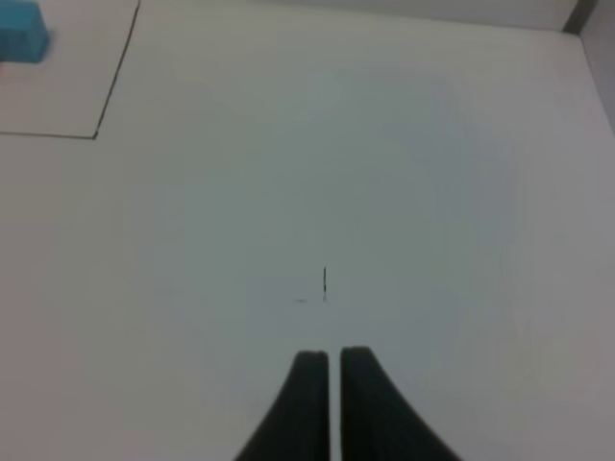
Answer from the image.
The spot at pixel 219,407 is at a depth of 38.2 cm.
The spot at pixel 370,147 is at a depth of 53.1 cm.
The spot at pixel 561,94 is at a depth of 59.6 cm.
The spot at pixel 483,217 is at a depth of 49.4 cm.
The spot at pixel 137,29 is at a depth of 59.7 cm.
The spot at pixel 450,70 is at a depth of 60.4 cm.
